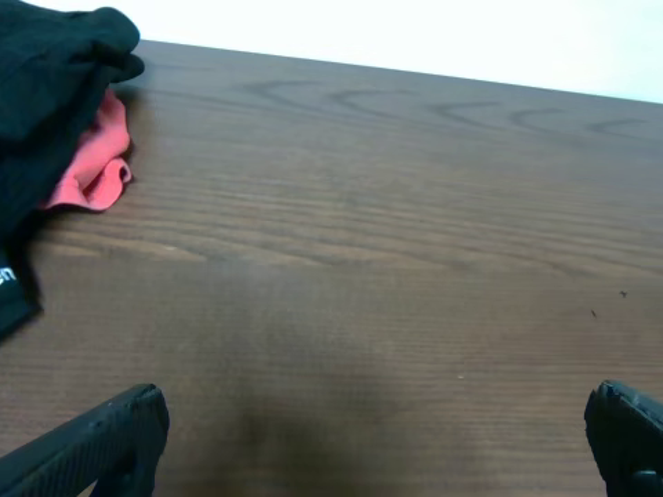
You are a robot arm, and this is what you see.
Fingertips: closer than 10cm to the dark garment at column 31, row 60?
No

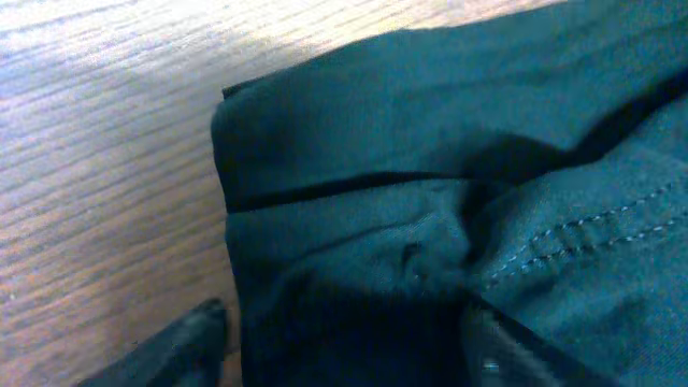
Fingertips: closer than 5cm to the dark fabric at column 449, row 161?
No

